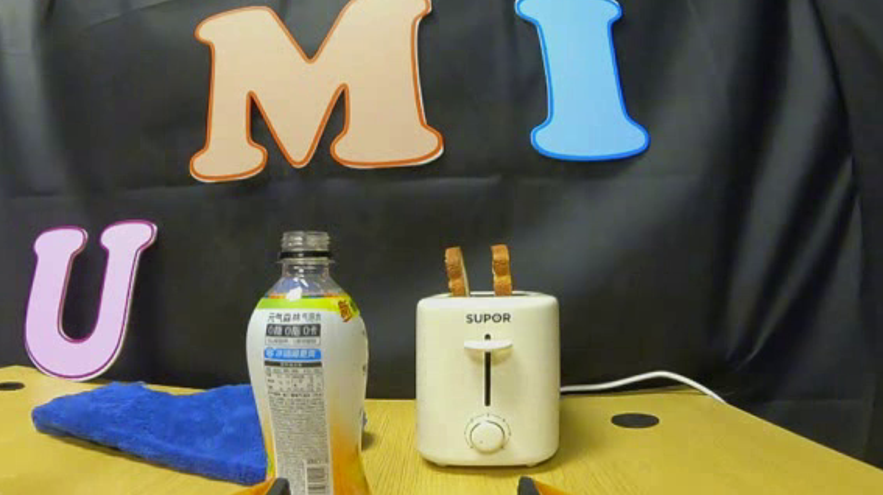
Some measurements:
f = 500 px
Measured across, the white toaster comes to 12.1 cm.
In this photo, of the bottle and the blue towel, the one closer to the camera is the bottle.
